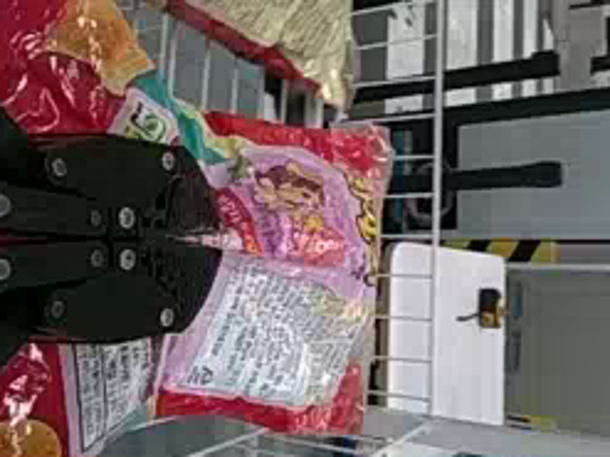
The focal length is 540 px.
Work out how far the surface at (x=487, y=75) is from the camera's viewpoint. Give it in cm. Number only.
156.2

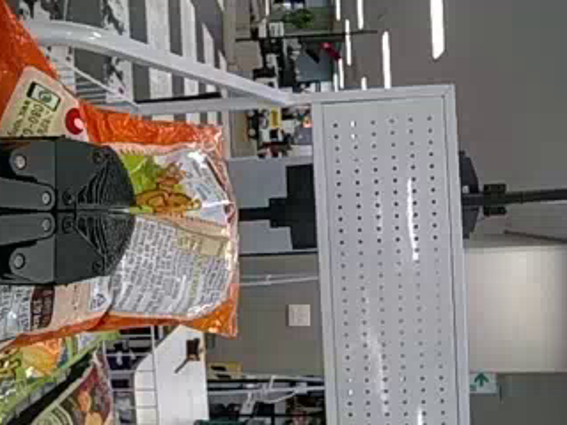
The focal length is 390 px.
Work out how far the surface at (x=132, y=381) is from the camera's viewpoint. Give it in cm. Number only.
94.3

